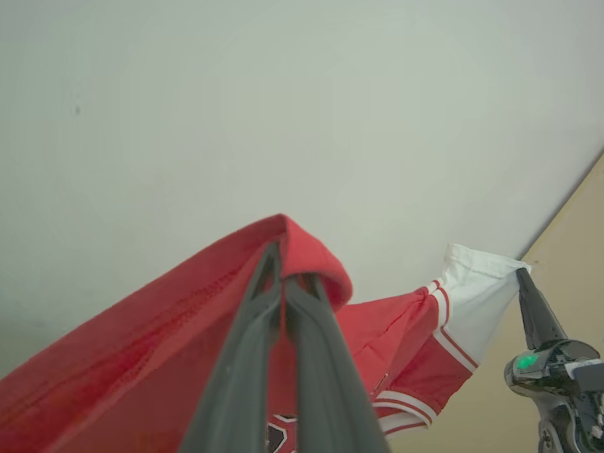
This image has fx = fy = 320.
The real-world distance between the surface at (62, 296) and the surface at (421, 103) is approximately 33.7 in.
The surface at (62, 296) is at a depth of 19.5 in.
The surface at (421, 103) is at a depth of 31.0 in.
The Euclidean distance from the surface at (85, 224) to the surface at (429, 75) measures 31.4 in.
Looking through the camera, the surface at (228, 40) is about 19.8 in away.
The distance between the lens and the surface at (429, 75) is 30.3 in.
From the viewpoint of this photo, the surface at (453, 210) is 32.6 in away.
